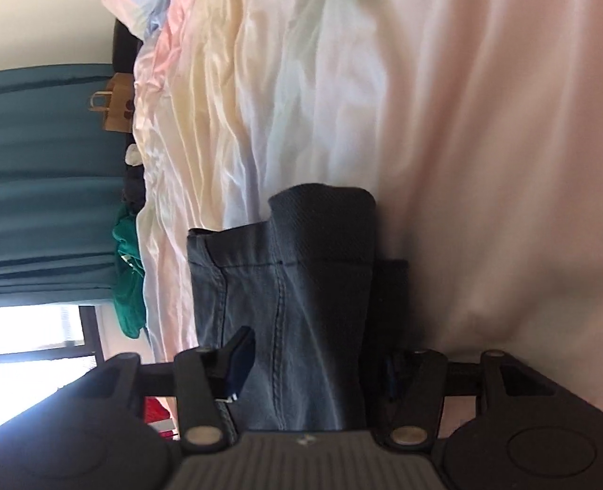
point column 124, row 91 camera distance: 138.2 centimeters
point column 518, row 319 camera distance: 8.9 centimeters
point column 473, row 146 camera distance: 9.9 centimeters
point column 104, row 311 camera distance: 165.0 centimeters
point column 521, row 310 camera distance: 8.8 centimeters
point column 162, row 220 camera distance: 56.0 centimeters
